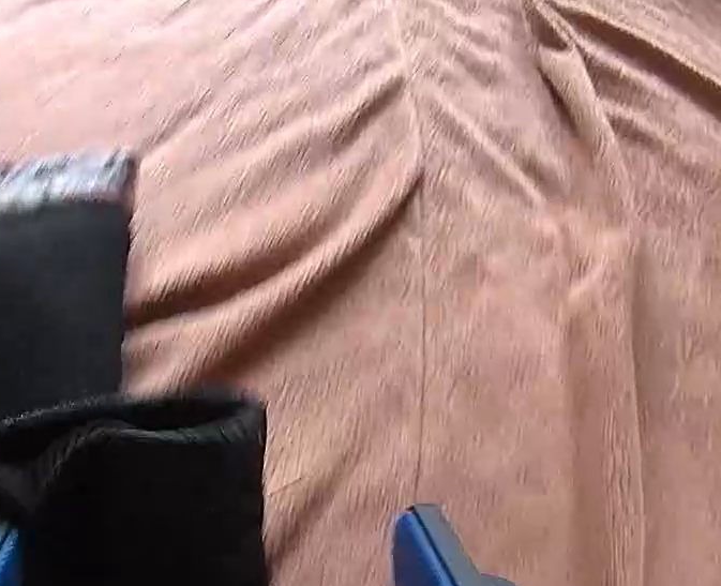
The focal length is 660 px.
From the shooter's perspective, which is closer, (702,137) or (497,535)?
(497,535)

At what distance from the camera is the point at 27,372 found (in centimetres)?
13.5

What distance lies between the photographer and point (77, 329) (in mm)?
143

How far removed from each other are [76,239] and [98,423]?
59 millimetres

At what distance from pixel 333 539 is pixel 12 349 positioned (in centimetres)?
8.0

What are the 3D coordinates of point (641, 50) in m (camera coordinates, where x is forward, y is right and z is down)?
(0.227, 0.106, -0.088)

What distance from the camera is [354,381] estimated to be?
14.8cm

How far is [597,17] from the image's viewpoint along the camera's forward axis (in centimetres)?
23.3

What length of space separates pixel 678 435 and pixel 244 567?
0.102 meters

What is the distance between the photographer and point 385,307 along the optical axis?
16.0 centimetres

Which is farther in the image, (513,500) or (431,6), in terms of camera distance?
(431,6)

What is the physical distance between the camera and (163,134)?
0.190 meters

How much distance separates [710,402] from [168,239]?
0.141 m

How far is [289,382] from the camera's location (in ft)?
0.481

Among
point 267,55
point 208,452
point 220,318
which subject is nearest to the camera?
point 208,452

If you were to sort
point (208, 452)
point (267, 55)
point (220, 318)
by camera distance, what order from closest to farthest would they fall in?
point (208, 452), point (220, 318), point (267, 55)

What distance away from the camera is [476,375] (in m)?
0.151

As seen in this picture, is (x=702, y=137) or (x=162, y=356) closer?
(x=162, y=356)

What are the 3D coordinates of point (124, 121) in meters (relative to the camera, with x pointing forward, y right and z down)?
(0.192, -0.068, -0.052)

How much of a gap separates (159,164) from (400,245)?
0.070 metres

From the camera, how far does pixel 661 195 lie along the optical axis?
189 millimetres

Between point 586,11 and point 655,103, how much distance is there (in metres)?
0.050

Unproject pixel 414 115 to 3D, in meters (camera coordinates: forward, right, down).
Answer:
(0.197, 0.017, -0.052)
